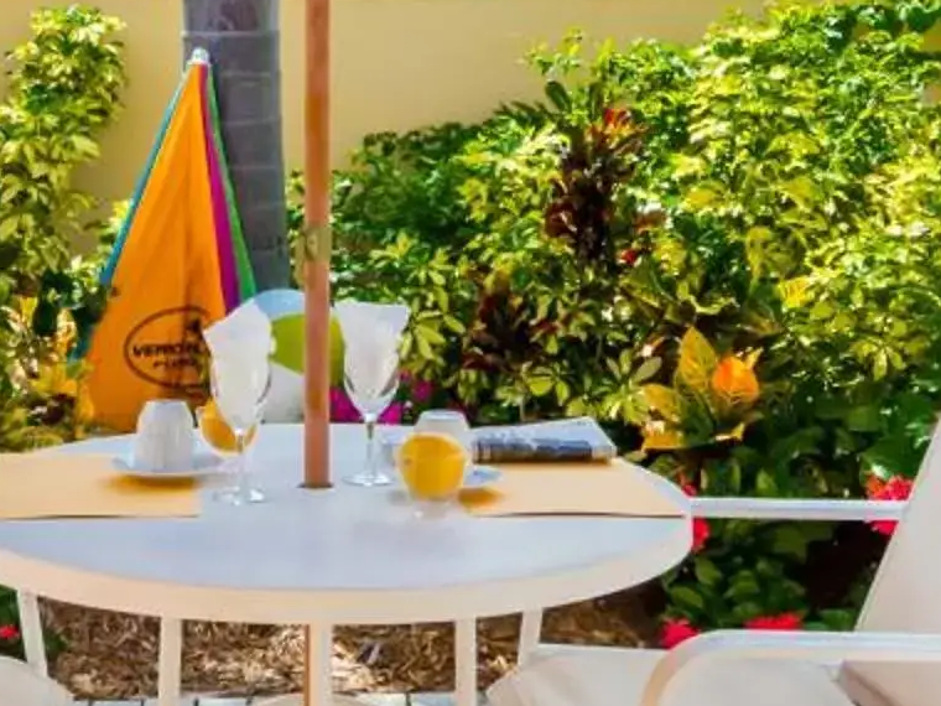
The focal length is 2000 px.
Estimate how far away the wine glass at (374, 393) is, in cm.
273.0
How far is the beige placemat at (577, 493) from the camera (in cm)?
261.3
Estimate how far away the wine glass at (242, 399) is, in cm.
273.4
